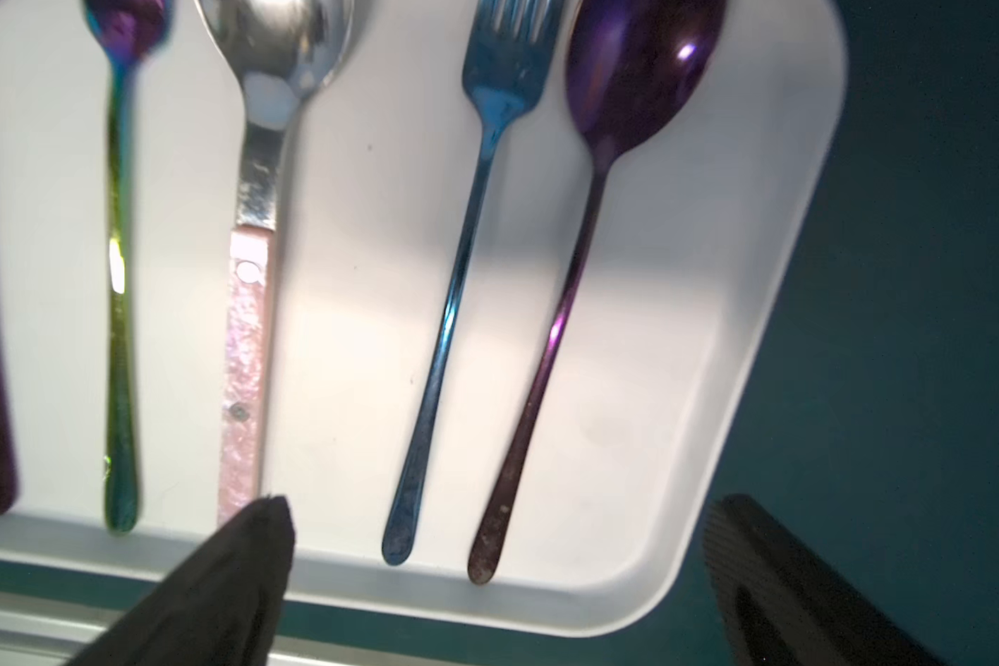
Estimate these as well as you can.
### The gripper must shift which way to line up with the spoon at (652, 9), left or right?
right

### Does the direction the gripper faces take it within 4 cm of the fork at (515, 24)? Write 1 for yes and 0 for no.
0

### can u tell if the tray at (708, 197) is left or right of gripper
right

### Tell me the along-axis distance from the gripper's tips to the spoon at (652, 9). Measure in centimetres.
approximately 7.9 cm

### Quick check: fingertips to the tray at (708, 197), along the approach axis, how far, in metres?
approximately 0.085 m

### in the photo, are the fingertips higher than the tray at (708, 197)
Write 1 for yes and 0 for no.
0

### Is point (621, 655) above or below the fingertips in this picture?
below

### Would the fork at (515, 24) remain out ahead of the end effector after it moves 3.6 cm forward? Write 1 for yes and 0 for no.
1

